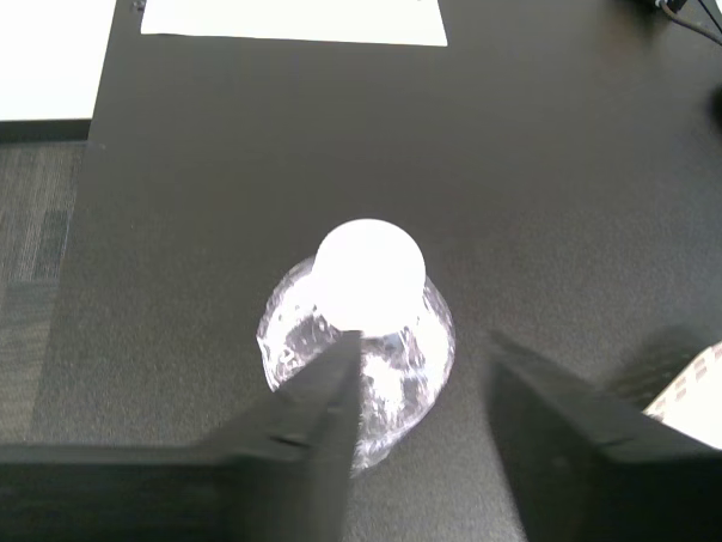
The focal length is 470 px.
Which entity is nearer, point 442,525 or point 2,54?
point 442,525

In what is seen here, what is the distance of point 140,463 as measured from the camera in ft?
0.116

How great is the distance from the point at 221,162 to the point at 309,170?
69 millimetres

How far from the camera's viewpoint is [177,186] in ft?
1.169

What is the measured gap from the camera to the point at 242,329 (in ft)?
1.012

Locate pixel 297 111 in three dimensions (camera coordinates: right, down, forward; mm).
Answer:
(-55, -138, 406)

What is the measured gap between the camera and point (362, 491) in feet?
0.887

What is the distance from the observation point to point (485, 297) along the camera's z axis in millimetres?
339

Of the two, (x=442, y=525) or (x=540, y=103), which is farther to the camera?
(x=540, y=103)

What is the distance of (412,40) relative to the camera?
18.55 inches

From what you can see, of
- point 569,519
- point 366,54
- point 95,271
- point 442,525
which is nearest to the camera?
point 569,519

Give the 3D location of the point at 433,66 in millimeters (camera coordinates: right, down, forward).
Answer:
(72, -202, 456)

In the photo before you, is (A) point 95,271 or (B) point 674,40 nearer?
(A) point 95,271

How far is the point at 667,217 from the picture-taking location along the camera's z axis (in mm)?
395

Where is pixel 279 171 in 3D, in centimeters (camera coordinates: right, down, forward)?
(-6.5, -7.9, 37.3)

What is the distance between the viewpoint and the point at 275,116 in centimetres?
40.1

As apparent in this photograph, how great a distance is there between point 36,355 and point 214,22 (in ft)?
3.336

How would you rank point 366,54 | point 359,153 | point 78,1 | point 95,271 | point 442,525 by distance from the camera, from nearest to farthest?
point 442,525
point 95,271
point 359,153
point 366,54
point 78,1

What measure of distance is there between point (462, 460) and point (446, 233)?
0.540ft

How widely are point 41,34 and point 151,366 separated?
125.3 centimetres

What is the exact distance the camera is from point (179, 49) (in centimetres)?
42.7

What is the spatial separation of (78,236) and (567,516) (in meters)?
0.352

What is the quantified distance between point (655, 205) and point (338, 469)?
0.428m
